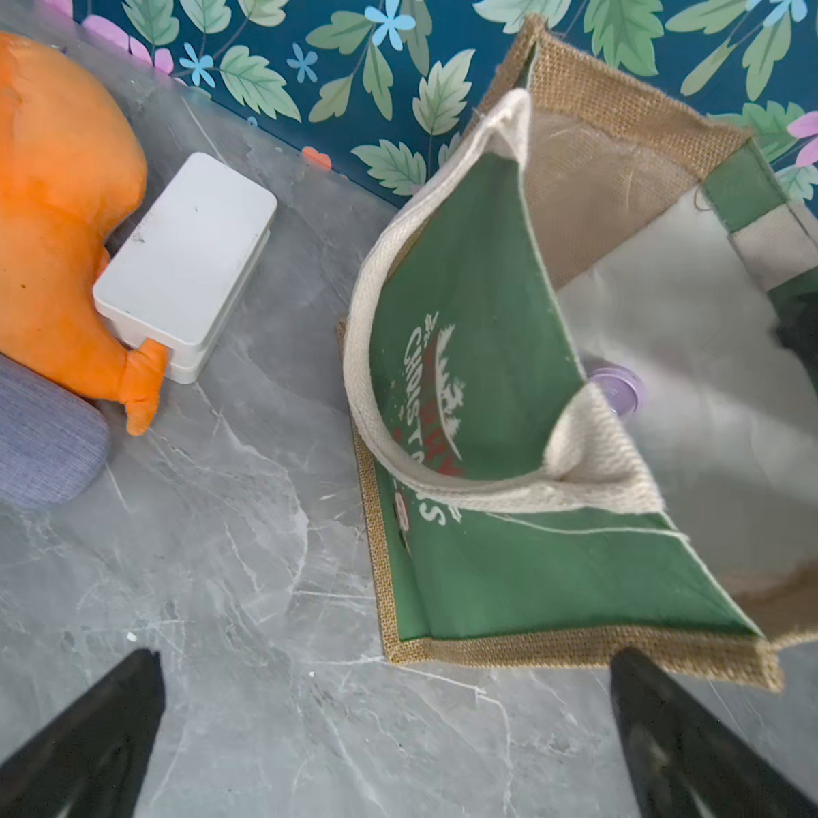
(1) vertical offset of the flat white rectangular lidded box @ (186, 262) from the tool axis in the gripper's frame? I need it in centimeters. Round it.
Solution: up 4cm
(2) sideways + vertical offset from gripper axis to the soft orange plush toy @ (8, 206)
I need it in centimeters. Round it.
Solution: left 21cm, then up 7cm
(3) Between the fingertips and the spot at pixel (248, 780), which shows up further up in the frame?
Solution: the fingertips
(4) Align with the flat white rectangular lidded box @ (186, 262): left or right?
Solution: left
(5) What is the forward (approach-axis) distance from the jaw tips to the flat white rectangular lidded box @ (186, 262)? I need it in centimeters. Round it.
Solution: around 24cm
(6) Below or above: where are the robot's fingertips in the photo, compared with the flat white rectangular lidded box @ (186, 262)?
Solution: below
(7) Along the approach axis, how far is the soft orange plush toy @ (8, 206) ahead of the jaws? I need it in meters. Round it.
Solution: around 0.21m
